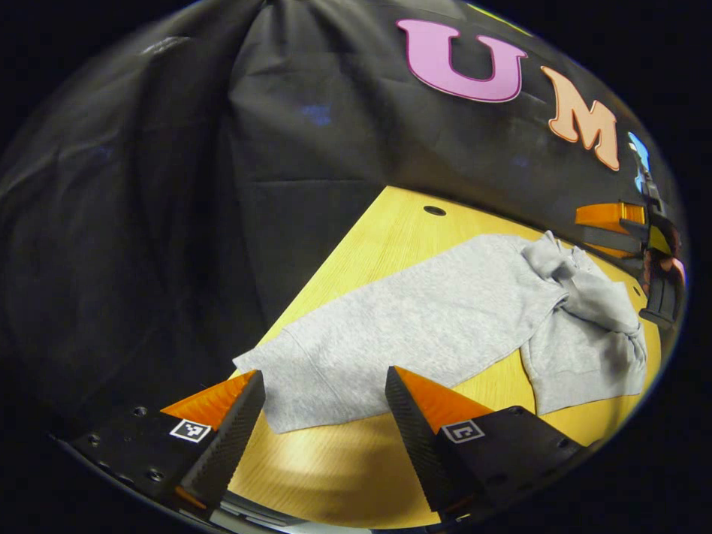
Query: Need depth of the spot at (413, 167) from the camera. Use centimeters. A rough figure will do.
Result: Approximately 55 cm.
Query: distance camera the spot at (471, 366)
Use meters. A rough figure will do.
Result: Approximately 0.19 m.
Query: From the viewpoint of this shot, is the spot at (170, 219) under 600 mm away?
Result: Yep.
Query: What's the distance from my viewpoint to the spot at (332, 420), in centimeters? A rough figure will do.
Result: Approximately 14 cm.
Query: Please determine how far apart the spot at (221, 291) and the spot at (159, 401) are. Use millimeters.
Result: Approximately 347 mm.
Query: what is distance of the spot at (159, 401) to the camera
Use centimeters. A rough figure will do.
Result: Approximately 29 cm.
